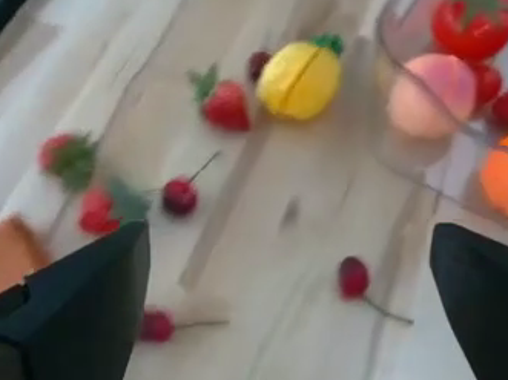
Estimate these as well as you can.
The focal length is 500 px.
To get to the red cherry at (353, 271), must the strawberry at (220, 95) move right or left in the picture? right
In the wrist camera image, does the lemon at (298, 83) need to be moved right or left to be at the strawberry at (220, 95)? left
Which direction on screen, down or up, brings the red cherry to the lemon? up
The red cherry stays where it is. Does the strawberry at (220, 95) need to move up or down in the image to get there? down
